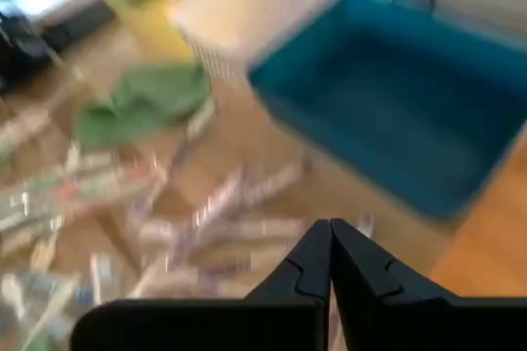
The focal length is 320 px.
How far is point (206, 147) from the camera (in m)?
0.375
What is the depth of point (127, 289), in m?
0.301
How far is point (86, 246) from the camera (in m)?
0.333
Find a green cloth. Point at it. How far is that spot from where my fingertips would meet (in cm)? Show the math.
Where the fingertips would meet: pixel (334, 229), depth ≈ 10.9 cm
Green cloth: pixel (162, 92), depth ≈ 42.3 cm
Ahead = object depth - fingertip depth = 42.3 - 10.9 = 31.4 cm
Right of the fingertips ≈ -20.0 cm
Down from the fingertips ≈ -13.1 cm
Distance = √(ahead² + right² + down²) = √(31.4² + (-20.0)² + (-13.1)²) = 39.5 cm
